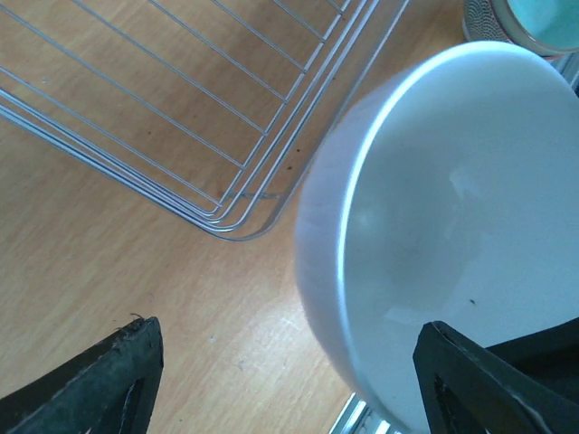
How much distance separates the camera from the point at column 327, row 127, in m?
About 0.293 m.
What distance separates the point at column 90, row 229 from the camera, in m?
Approximately 0.233 m.
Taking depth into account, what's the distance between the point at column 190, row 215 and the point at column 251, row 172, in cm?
About 5.6 cm.
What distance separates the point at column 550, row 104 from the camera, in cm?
About 12.4 cm.
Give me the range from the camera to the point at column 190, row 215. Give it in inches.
Maybe 10.0 in.
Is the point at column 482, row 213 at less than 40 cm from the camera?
yes
